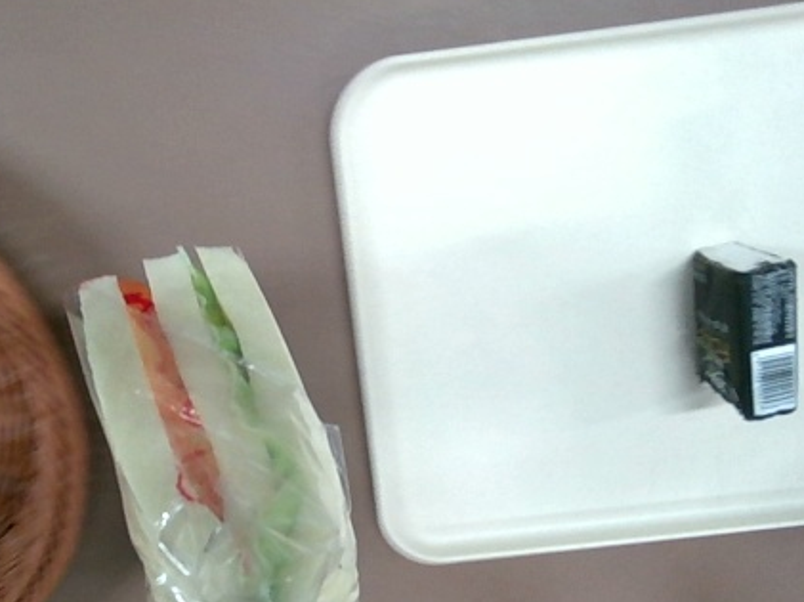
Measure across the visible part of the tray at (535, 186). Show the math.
Physical size ≈ 27.2 cm
Opposite edges: (638, 26), (692, 534)
Size in pixels = √((692 - 638)² + (534 - 26)²) = 511 px
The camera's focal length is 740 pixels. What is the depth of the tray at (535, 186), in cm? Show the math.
Distance = focal length × physical size / size in pixels = 740 × 27.2 / 511 = 39.4 cm
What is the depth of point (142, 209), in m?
0.368
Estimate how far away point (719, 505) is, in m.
0.422
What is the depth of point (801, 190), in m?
0.361
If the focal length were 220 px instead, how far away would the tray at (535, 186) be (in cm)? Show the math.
Distance = focal length × physical size / size in pixels = 220 × 27.2 / 511 = 11.7 cm
